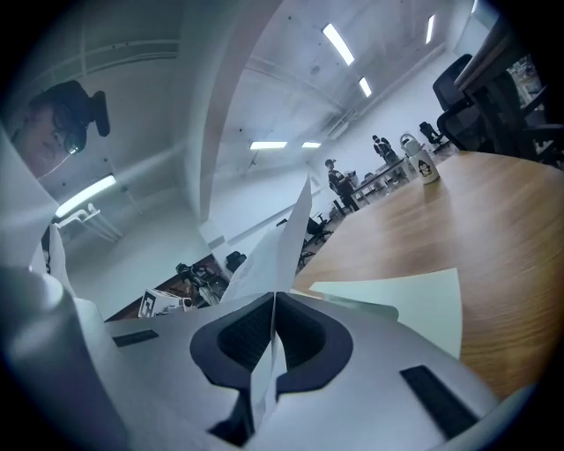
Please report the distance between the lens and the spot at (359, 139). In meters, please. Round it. 4.3 metres.
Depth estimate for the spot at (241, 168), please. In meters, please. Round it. 4.0 metres.
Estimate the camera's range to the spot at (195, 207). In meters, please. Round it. 2.5 metres.
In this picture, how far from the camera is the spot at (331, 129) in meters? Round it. 4.5 metres.
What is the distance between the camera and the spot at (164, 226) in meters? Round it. 2.5 metres.
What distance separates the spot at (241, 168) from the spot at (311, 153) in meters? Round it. 3.7 metres.
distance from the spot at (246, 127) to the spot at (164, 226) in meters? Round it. 3.0 metres.
